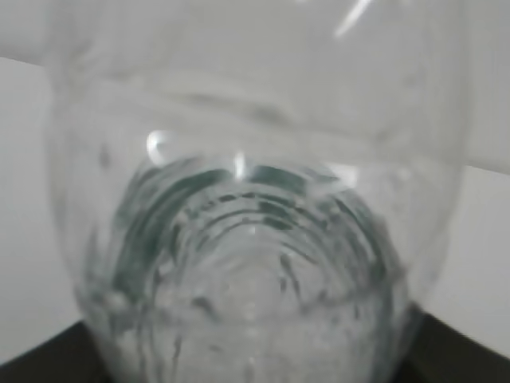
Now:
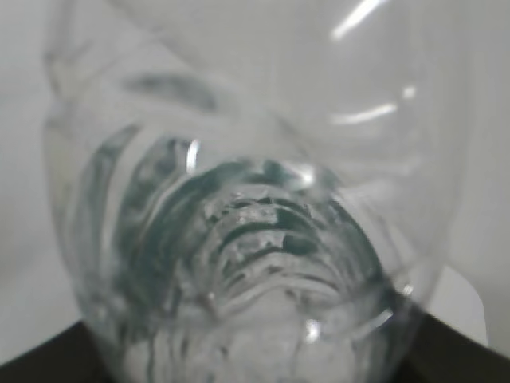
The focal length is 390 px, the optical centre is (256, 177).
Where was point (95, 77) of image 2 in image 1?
[109, 135]
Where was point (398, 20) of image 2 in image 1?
out of view
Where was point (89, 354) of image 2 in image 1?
on the gripper
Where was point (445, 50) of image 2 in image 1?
out of view
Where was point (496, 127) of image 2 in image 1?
out of view
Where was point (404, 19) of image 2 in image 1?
out of view
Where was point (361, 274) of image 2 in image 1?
on the gripper
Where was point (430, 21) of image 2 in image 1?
out of view
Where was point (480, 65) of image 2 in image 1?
out of view
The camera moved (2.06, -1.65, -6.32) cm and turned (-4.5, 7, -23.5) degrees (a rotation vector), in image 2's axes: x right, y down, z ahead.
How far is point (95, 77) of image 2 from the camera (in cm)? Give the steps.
Match in image 1: (109, 135)
Lens distortion: small
With the camera's turn undone = (109, 135) rotated by (4.5, -7, 23.5) degrees = (88, 32)
Parallax in y = 32 - 77 = -45 px
Pixels from centre = 32 - 177 = -145 px
Depth = (focal length * move down - pixels from centre * move ahead) / parallax = (390 * (-1.65) - (-145) * (-6.32)) / (-45) = (-643.5 - 916.4) / (-45) = -1559.9 / (-45) = 34.7 cm
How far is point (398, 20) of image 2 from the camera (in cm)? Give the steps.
Match in image 1: out of view, so can't triangulate
Depth: about 34.5 cm
